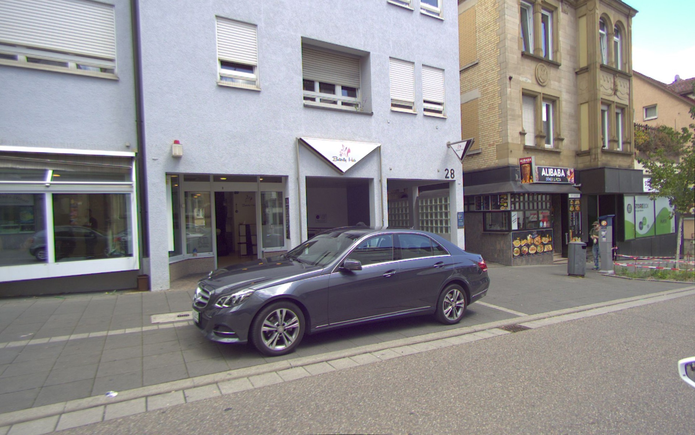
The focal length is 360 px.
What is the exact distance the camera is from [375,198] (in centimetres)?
1014

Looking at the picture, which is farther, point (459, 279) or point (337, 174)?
point (337, 174)

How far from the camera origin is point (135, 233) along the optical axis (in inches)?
299

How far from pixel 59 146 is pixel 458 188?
10.4 metres

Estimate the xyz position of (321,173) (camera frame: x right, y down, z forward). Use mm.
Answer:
(-735, -1155, 9275)

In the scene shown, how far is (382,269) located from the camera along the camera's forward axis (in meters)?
5.00

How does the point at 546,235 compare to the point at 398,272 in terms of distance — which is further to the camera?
the point at 546,235

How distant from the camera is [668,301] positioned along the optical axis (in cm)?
760

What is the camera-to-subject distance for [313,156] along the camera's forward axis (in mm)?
9156

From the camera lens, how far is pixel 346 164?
9.47m

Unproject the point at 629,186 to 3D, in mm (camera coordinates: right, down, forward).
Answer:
(12417, -1434, 15831)

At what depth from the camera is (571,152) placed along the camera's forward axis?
50.7 feet

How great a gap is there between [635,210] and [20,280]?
78.1ft

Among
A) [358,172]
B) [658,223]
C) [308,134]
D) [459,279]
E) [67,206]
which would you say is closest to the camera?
[459,279]

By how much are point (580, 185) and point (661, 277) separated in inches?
213

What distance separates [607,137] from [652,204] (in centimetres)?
674

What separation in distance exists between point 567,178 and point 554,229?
211cm

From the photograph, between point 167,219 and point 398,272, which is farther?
point 167,219

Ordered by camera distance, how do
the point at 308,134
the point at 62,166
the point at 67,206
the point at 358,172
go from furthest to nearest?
the point at 67,206 > the point at 358,172 > the point at 308,134 > the point at 62,166

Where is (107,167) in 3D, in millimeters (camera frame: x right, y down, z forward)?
(-4893, -1021, 7184)

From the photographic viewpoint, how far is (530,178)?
12.6 metres

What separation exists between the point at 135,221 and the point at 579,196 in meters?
16.7

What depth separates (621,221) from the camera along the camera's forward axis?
56.4 feet
